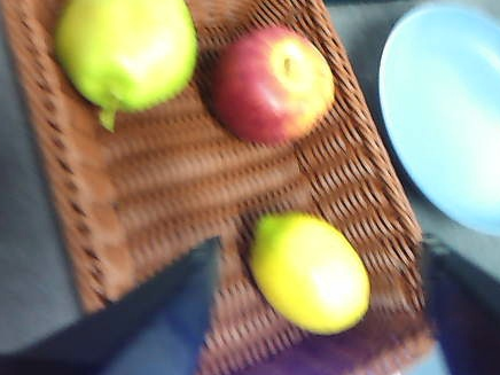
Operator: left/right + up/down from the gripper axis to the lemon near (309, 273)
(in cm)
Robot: left: 0.6 cm and down: 9.3 cm
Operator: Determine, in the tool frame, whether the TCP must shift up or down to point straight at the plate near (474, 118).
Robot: down
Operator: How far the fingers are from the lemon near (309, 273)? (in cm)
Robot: 15.8 cm
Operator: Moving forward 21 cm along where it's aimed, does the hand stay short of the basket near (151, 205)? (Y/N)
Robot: N
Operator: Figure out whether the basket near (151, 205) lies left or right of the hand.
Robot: left
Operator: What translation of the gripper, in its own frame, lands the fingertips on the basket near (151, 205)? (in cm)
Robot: left: 10.1 cm, down: 7.0 cm and forward: 16.5 cm
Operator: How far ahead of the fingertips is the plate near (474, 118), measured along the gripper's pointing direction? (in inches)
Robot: 14.4 in
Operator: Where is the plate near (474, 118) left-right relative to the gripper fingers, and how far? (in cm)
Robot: right: 14.8 cm
